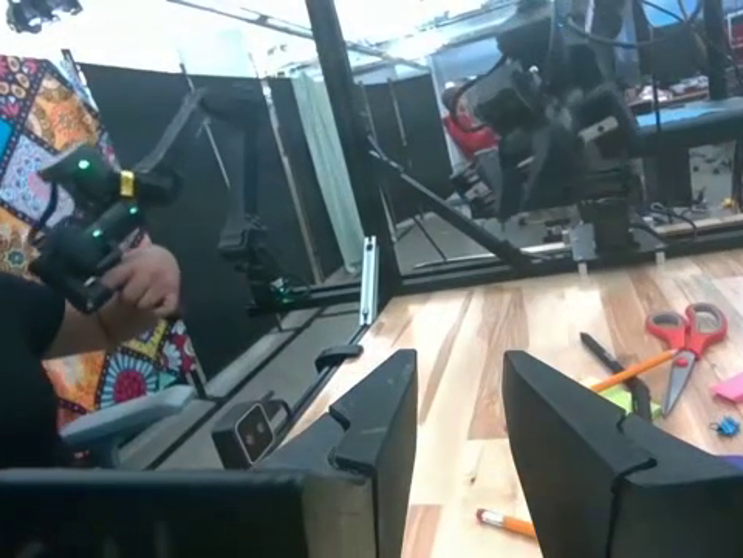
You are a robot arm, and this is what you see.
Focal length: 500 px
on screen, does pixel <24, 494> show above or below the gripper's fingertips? below
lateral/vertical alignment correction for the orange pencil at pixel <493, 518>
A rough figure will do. right: 4 cm and down: 21 cm
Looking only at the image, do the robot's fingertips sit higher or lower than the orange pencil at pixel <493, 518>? higher
